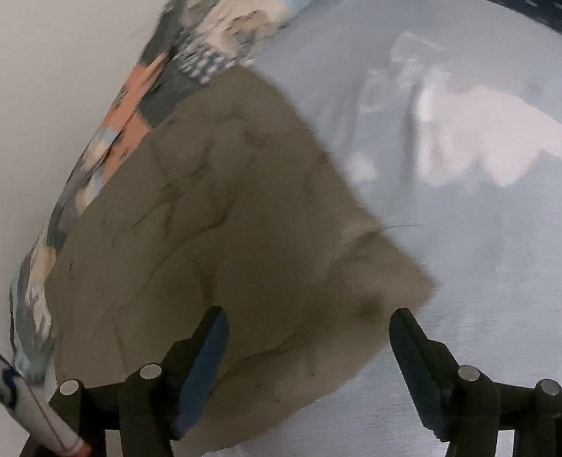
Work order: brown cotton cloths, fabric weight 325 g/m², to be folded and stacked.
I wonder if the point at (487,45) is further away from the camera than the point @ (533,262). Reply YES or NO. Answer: YES
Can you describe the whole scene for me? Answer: A wrinkled brown cloth lies on a pale blue-grey surface with whitish patches. Behind it on the left is a strip of patterned fabric in orange, cream and dark tones, next to a plain light area. Two dark gripper fingers reach in from the bottom edge, and a slim white object with a red band is in the lower left corner.
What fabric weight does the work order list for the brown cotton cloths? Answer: The work order lists a fabric weight of 325 g/m².
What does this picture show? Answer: It shows a dark two-fingered gripper over a crumpled brown cloth on a pale blue-grey surface.
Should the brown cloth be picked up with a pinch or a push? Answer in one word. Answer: Pinch
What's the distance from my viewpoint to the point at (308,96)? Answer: About 13.3 inches from the camera.
